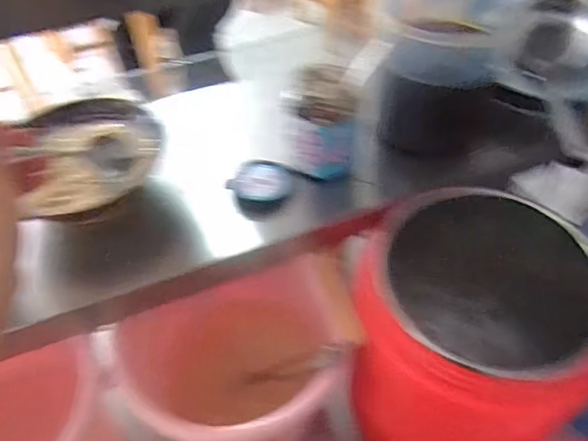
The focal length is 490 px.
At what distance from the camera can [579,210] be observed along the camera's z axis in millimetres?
698

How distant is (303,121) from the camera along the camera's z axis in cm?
50.9

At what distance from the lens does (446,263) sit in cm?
59.5

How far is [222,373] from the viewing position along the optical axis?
0.612m

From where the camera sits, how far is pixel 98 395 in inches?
18.72

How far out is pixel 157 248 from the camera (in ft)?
1.821

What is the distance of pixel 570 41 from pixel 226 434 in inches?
24.48

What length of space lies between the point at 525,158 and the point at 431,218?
0.126m

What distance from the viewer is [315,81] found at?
524mm

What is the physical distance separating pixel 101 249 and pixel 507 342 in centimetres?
46.6

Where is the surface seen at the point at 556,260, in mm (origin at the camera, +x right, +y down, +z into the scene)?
(278, 42, 516)

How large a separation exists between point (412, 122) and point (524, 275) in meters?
0.230

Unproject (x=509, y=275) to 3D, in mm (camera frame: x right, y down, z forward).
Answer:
(245, 62, 553)

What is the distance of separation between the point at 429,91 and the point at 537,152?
0.145m

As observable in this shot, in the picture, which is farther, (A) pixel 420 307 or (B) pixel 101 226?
(A) pixel 420 307

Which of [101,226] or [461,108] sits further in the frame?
[461,108]

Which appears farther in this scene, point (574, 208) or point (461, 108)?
point (574, 208)

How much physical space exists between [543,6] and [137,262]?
1.961 feet

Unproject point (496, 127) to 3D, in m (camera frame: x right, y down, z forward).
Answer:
(0.243, -0.112, 0.585)

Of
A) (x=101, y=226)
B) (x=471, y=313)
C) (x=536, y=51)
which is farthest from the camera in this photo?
(x=536, y=51)

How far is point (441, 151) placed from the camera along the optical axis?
0.622 m

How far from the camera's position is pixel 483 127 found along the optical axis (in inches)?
23.26

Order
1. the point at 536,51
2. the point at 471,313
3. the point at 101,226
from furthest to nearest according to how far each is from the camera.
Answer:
the point at 536,51
the point at 471,313
the point at 101,226
